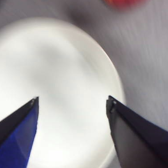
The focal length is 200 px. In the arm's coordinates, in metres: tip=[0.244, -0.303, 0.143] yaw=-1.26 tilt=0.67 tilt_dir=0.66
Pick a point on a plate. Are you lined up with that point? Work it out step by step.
Plate: at (43, 88)
Going straight down, the gripper lands at: (100, 109)
Gap right in the picture: about -0.076 m
Gap up in the picture: about 0.029 m
Picture right, in the arm's axes = (cos(yaw), sin(yaw)) = (cos(-1.26), sin(-1.26)) = (0.306, -0.952)
Picture up, in the arm's axes = (-sin(yaw), cos(yaw)) = (0.952, 0.306)
Move = gap right * picture right + gap up * picture up = -0.076 * (0.306, -0.952) + 0.029 * (0.952, 0.306) = (0.004, 0.081) m
Target = tip + move = (0.244, -0.303) + (0.004, 0.081) = (0.248, -0.222) m
Length of the move = sqrt(0.004^2 + 0.081^2) = 0.081 m
Lined up (within 0.02 m)? 0.081 >= 0.02, so no
